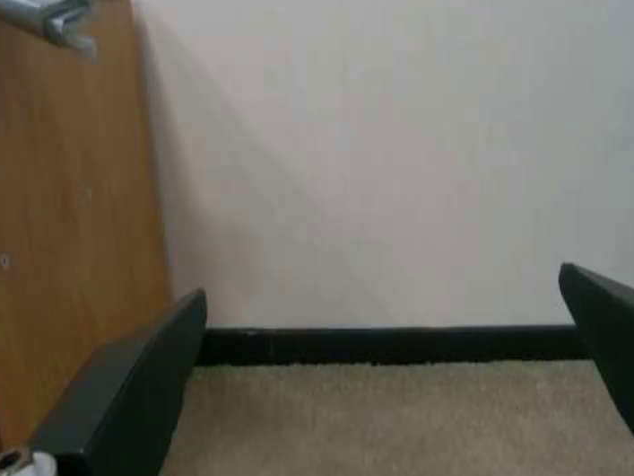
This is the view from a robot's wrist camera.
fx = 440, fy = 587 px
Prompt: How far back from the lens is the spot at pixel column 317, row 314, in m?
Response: 0.720 metres

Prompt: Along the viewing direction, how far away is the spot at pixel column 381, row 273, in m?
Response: 0.687 metres

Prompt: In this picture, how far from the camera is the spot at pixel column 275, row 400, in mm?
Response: 688 millimetres

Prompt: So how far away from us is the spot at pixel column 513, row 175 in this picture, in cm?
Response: 62.1 centimetres

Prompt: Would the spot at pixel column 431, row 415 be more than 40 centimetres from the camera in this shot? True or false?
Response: true

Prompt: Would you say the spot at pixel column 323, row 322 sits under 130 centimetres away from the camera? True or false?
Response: true

